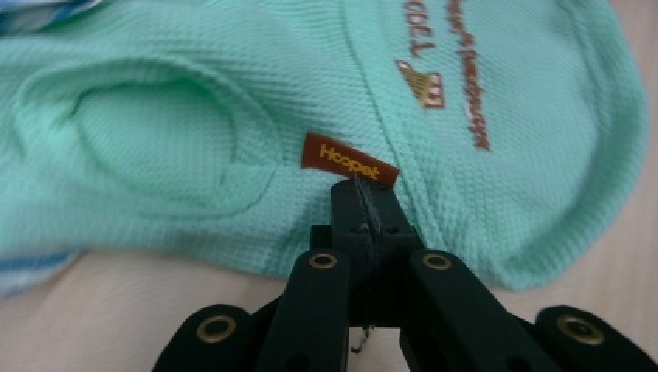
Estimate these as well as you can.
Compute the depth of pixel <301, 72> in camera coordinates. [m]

0.098

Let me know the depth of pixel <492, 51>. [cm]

12.8

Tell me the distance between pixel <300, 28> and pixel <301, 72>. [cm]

2.9

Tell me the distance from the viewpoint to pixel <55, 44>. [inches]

3.7

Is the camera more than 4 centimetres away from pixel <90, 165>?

Yes

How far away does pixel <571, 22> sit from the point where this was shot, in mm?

150

